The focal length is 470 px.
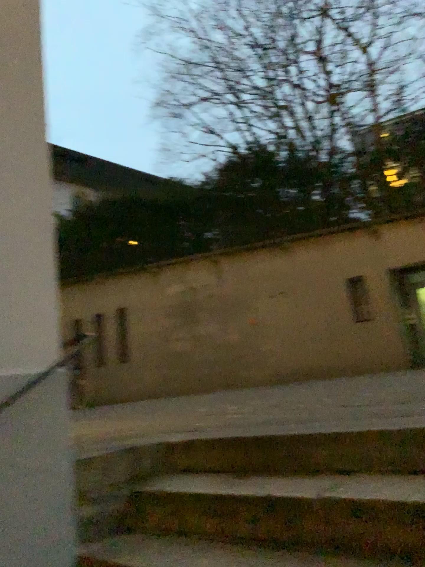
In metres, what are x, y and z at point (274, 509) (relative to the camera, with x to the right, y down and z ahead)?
(0.23, 0.85, 1.73)

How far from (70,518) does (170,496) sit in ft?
1.37

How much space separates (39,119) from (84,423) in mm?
1533

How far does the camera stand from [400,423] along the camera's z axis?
1.78 meters

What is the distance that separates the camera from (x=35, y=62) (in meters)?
2.21

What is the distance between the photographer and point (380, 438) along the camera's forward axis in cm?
177

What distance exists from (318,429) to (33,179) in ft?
5.30

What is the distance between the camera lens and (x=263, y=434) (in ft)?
6.59

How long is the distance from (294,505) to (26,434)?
105 centimetres

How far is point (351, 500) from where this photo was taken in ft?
5.05

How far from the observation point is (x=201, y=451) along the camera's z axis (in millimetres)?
2205

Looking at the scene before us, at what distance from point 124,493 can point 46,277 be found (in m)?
0.96

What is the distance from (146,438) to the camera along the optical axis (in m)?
2.32

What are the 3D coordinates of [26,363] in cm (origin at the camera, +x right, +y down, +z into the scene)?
(-72, 34, 185)

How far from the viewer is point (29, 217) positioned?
6.56ft

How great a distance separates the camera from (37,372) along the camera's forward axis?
1.87 meters

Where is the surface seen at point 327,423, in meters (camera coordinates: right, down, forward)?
(0.52, 0.65, 2.11)
